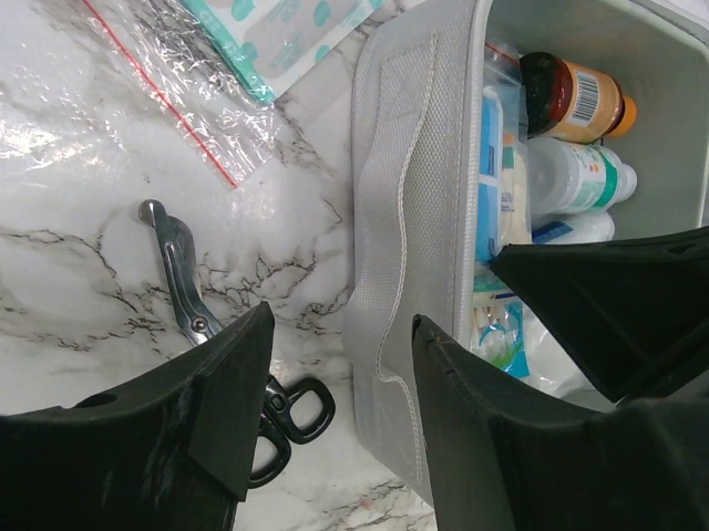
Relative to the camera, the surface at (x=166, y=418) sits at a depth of 6.8 cm.
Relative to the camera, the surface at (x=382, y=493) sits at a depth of 26.7 cm.
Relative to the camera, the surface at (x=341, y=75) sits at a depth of 21.5 cm.
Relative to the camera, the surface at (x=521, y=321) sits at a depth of 26.3 cm.
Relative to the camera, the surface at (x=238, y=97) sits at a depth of 18.9 cm.
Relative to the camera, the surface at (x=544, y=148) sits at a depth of 25.0 cm.
